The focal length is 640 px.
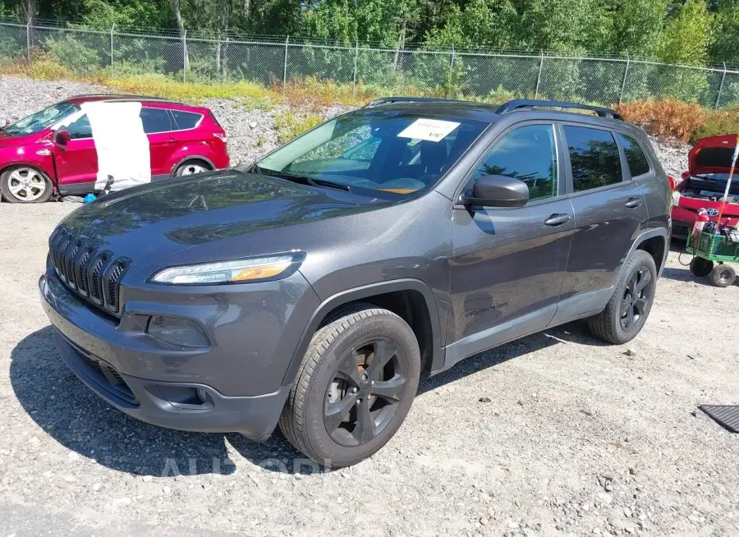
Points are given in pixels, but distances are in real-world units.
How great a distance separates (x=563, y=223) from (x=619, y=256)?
0.92 m

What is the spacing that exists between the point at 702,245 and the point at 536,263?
4.66m

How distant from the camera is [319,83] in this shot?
69.1 feet

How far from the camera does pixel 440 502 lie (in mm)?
3029

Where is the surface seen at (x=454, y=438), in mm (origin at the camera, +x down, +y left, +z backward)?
(966, -482, -3604)

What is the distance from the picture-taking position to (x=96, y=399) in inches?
144

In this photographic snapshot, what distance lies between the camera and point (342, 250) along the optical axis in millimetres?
2908

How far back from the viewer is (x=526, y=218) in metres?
3.82

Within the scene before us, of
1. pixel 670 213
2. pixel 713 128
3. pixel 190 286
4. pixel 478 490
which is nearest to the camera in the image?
pixel 190 286

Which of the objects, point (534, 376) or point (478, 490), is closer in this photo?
point (478, 490)

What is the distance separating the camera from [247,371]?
2.70 m

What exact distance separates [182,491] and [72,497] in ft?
1.55

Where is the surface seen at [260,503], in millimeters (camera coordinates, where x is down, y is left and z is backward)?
(1083, 501, -2928)

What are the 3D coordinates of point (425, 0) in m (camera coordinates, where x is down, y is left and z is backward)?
(-14.94, -3.13, -35.44)

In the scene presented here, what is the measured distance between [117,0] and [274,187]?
36174 mm

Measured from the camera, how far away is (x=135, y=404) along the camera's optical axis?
111 inches

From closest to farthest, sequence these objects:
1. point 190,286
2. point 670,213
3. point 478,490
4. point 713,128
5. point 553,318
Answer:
point 190,286, point 478,490, point 553,318, point 670,213, point 713,128

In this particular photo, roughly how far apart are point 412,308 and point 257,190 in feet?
3.59

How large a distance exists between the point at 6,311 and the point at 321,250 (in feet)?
10.9

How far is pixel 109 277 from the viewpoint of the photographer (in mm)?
2793

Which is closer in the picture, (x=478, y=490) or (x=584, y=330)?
(x=478, y=490)

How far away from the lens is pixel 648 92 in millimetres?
21844

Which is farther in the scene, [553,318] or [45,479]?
[553,318]
